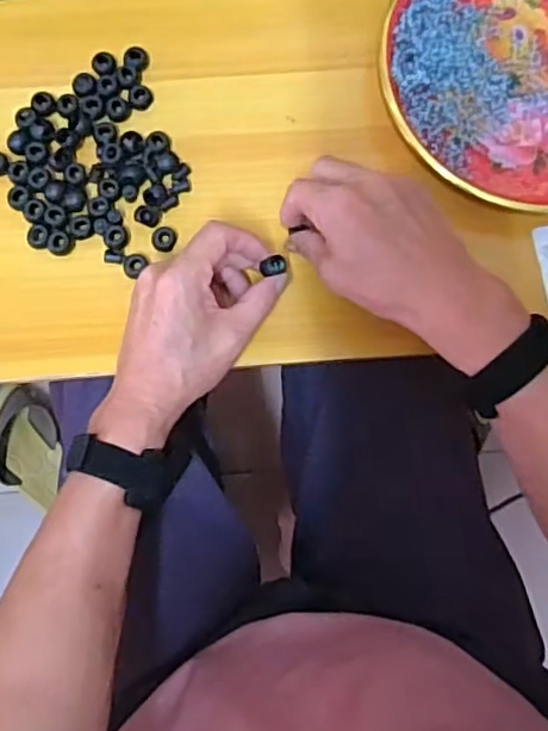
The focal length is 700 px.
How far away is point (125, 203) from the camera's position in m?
0.48

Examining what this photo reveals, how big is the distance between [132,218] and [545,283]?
0.973 ft

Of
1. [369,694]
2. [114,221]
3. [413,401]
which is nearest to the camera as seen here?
[369,694]

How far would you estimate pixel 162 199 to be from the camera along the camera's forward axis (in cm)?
49.1

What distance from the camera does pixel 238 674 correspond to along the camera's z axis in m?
0.42

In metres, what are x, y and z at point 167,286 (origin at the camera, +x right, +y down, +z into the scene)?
(-0.066, -0.048, 0.415)

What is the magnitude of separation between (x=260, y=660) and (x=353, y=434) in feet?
0.66

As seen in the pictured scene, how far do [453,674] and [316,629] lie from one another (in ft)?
0.29

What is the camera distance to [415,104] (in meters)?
0.50

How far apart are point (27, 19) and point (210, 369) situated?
13.17 inches

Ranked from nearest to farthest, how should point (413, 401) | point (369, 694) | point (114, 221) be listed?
point (369, 694)
point (114, 221)
point (413, 401)

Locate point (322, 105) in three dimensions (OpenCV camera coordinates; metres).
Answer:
(0.033, -0.193, 0.517)

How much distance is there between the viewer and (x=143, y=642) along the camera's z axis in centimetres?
50.4

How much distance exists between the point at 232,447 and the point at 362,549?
0.42 metres

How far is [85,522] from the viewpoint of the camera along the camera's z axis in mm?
394

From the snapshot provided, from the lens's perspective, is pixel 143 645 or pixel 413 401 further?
pixel 413 401

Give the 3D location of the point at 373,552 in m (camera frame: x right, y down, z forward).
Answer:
(0.075, 0.148, 0.569)

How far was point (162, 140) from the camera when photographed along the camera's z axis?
0.49 metres

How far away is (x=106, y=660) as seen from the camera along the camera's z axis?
385 mm

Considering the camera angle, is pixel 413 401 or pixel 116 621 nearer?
pixel 116 621

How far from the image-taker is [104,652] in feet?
1.26

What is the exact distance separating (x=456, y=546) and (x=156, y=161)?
1.190ft
